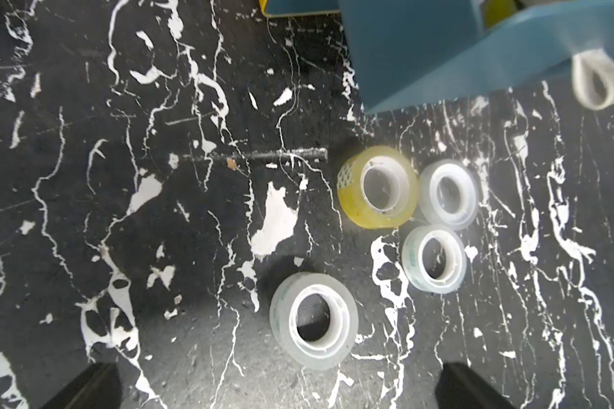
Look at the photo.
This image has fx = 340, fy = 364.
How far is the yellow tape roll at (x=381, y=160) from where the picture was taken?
0.216 m.
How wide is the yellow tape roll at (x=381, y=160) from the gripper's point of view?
0.051 m.
